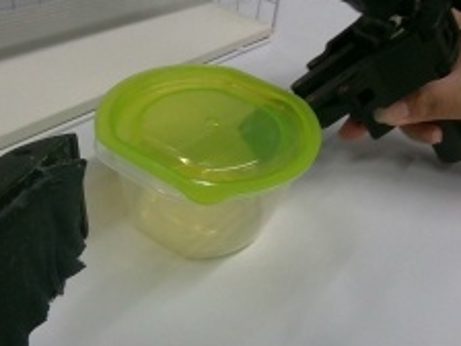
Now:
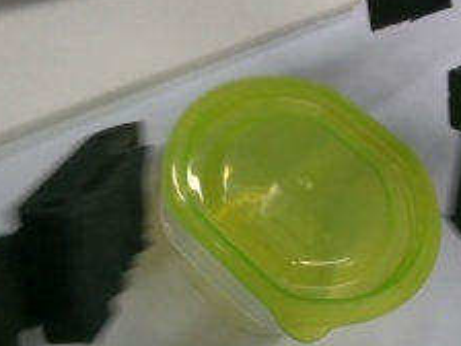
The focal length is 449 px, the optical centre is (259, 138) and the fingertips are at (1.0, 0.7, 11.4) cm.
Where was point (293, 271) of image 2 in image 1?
[207, 174]
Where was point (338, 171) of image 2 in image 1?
[236, 113]
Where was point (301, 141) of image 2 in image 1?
[209, 102]
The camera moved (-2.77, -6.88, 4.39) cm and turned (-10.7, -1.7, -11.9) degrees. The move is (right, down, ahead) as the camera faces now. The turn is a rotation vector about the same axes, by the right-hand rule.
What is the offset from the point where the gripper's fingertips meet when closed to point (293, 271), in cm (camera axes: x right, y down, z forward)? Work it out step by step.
Match in image 1: (207, 174)
Lens distortion: small
Corrected for the turn = (207, 174) rotated by (10.7, 1.7, 11.9) degrees = (223, 80)
Shift in y = 80 - 271 = -191 px
Pixels from centre = 80 - 138 = -58 px
Depth = (focal length × move down - pixels from centre × move ahead) / shift = (449 × (-6.88) - (-58) × 4.39) / (-191) = (-3089.12 - (-254.62)) / (-191) = -2834.5 / (-191) = 14.8 cm
Right of the camera = (x - centre x) × depth / focal length = (293 - 259) × 14.8 / 449 = 1.1 cm
Down from the camera = (y - centre y) × depth / focal length = (271 - 138) × 14.8 / 449 = 4.4 cm
From the fingertips = (right, down, depth) - fingertips = (1.1, 4.4, 14.8) - (1.0, 0.7, 11.4) = (0.1, 3.7, 3.4) cm
Is that point where the fingertips would close? no
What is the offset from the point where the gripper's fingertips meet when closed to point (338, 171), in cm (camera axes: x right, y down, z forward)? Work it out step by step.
Match in image 1: (236, 113)
Lens distortion: small
Corrected for the turn = (236, 113) rotated by (10.7, 1.7, 11.9) degrees = (263, 25)
Shift in y = 25 - 171 = -146 px
Pixels from centre = 25 - 138 = -113 px
Depth = (focal length × move down - pixels from centre × move ahead) / shift = (449 × (-6.88) - (-113) × 4.39) / (-146) = (-3089.12 - (-496.07)) / (-146) = -2593.05 / (-146) = 17.8 cm
Right of the camera = (x - centre x) × depth / focal length = (338 - 259) × 17.8 / 449 = 3.1 cm
Down from the camera = (y - centre y) × depth / focal length = (171 - 138) × 17.8 / 449 = 1.3 cm
From the fingertips = (right, down, depth) - fingertips = (3.1, 1.3, 17.8) - (1.0, 0.7, 11.4) = (2.1, 0.6, 6.4) cm
Is that point where the fingertips would close? no
